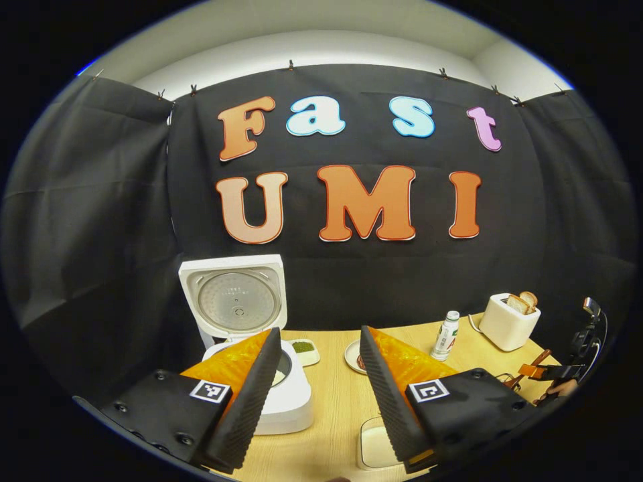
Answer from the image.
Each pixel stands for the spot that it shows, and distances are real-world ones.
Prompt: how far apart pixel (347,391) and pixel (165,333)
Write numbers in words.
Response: eighty centimetres

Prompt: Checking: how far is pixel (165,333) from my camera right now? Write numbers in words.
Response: sixty-seven centimetres

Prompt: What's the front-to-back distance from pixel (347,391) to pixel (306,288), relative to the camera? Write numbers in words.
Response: thirty-nine centimetres

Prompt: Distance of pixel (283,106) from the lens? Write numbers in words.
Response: sixty-nine centimetres

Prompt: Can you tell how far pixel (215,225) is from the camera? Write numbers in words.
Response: eighty-six centimetres

